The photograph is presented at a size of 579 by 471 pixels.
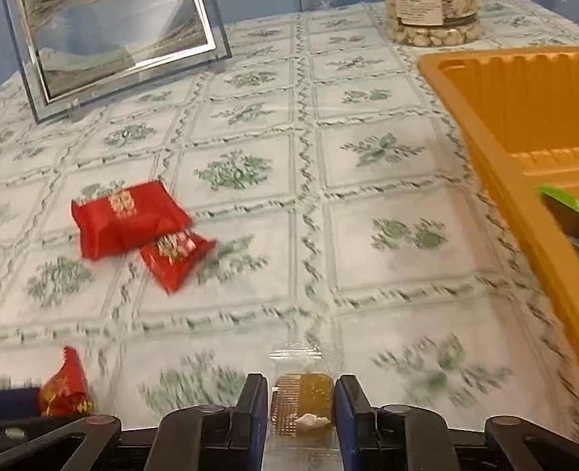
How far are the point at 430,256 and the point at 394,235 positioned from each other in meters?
0.025

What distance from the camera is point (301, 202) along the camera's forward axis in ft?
0.970

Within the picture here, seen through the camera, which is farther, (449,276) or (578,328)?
(449,276)

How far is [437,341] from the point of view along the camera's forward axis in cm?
20.0

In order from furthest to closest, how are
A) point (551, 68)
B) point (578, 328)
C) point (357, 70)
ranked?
point (357, 70), point (551, 68), point (578, 328)

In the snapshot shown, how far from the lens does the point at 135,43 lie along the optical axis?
48.5 centimetres

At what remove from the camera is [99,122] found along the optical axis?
0.454m

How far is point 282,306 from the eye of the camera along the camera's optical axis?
0.232 meters

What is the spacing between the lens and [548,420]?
159 millimetres

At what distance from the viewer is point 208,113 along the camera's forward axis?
1.376 feet

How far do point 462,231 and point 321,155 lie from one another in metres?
0.118

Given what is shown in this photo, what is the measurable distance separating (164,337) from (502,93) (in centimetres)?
23.9

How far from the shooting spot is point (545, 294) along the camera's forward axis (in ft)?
0.679

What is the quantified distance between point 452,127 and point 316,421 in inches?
10.38

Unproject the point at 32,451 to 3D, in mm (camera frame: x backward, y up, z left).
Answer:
(-73, -36, 45)

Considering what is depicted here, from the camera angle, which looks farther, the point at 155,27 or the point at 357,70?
the point at 155,27

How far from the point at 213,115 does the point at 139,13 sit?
0.571ft

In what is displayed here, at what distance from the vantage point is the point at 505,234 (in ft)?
0.802

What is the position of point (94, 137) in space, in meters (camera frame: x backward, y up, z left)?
(-0.427, 0.090, 0.176)

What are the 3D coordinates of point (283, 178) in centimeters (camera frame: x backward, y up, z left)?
(-32.0, 3.7, 0.4)

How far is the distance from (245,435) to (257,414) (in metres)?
0.015

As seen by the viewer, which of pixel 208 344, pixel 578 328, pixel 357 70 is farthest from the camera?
pixel 357 70

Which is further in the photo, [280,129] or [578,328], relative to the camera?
[280,129]
